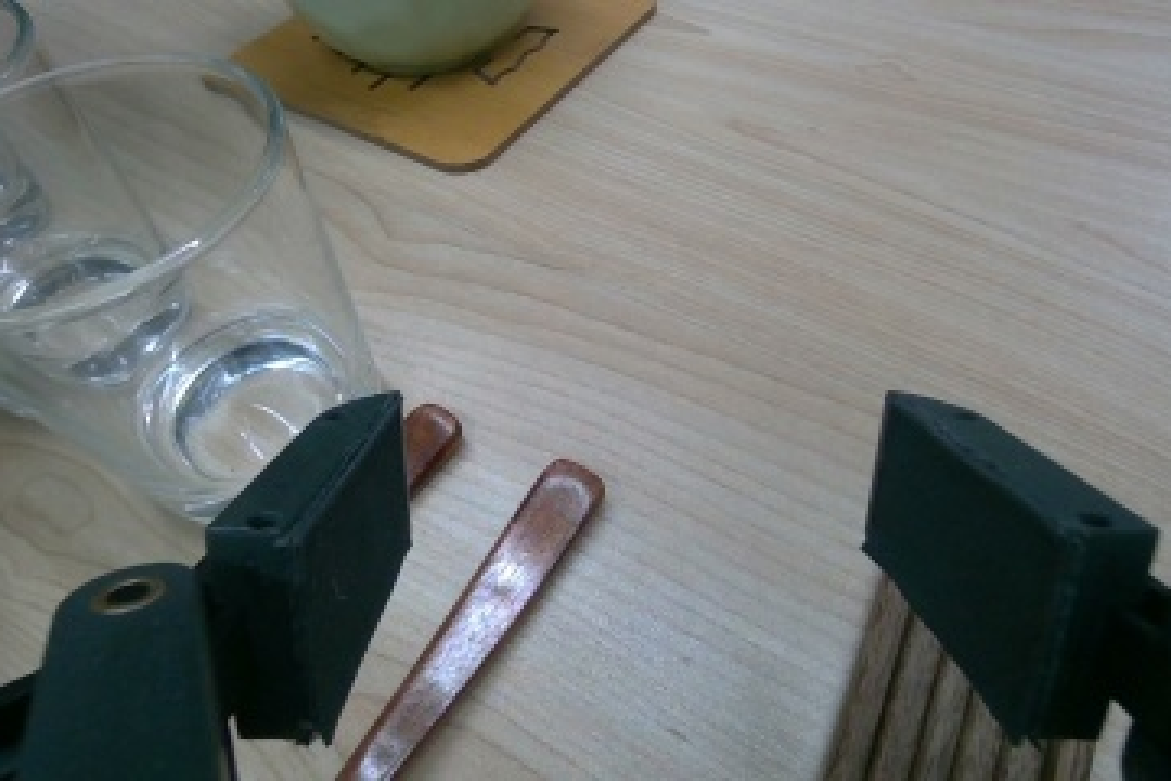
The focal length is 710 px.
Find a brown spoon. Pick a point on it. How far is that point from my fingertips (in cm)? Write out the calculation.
Where the fingertips would meet: at (635, 431), depth ≈ 11.2 cm
Brown spoon: at (561, 502), depth ≈ 16.6 cm
Ahead = object depth − fingertip depth = 16.6 − 11.2 = 5.4 cm
Right of the fingertips ≈ -1.3 cm
Down from the fingertips ≈ 2.0 cm
Straight-line distance = √(ahead² + right² + down²) = √(5.4² + (-1.3)² + 2.0²) = 5.9 cm
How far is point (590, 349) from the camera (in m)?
0.20
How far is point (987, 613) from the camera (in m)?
0.08
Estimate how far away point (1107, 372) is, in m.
0.19
